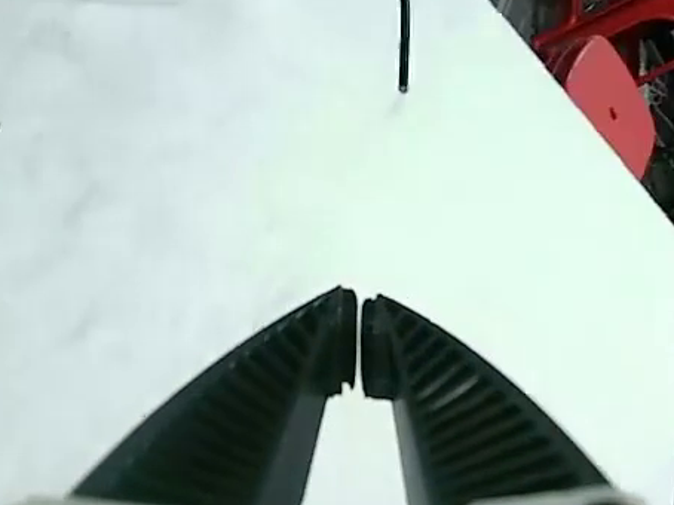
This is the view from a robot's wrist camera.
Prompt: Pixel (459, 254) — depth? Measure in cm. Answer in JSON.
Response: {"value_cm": 41.1}

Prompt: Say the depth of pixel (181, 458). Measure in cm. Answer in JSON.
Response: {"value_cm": 9.2}

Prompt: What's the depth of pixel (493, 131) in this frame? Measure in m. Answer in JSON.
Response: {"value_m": 0.454}

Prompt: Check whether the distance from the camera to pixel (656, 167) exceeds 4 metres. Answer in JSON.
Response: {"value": false}

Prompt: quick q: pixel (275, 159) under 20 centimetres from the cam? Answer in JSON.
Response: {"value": false}

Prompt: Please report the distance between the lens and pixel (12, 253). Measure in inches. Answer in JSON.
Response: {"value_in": 10.4}

